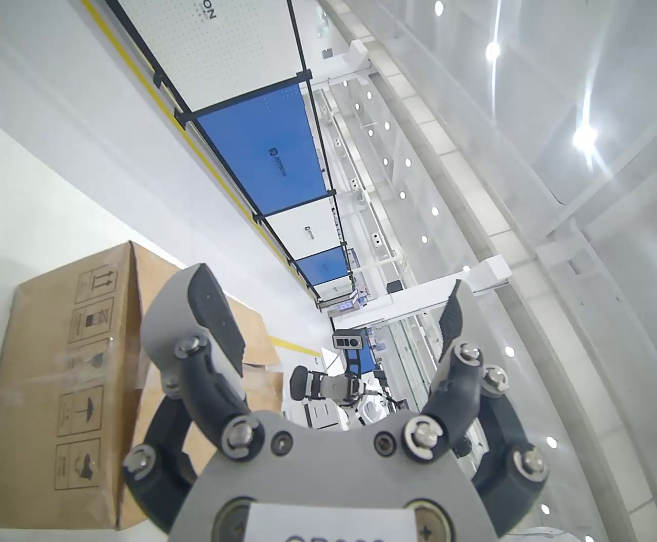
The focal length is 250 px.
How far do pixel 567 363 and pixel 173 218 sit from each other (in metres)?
6.228

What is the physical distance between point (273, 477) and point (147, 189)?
1.794 meters

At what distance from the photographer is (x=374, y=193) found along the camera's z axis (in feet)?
25.762

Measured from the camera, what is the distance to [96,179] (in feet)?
3.472

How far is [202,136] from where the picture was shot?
7.199 ft

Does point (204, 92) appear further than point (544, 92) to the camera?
No

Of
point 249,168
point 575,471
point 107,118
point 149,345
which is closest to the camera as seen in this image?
point 149,345

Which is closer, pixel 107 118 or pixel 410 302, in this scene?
pixel 107 118

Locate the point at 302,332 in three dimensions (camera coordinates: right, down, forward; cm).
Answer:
(-49.7, 97.9, 388.6)

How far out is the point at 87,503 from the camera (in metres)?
0.147

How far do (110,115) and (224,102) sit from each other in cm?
101.0

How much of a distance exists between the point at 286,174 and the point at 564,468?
740.7cm

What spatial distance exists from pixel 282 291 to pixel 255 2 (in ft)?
9.536

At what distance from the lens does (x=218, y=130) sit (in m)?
2.187

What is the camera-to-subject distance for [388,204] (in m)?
7.738

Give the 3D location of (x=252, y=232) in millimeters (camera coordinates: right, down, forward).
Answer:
(-1008, -475, 3009)

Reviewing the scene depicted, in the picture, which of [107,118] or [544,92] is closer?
[107,118]

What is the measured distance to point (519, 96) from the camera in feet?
13.118

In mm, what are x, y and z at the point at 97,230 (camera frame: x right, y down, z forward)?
(-381, -65, 374)

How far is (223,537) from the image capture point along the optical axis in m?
0.047

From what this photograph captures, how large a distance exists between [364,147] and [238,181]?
21.103ft

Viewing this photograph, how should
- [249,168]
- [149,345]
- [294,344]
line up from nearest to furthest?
[149,345] < [249,168] < [294,344]

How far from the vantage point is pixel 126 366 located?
19.7 cm
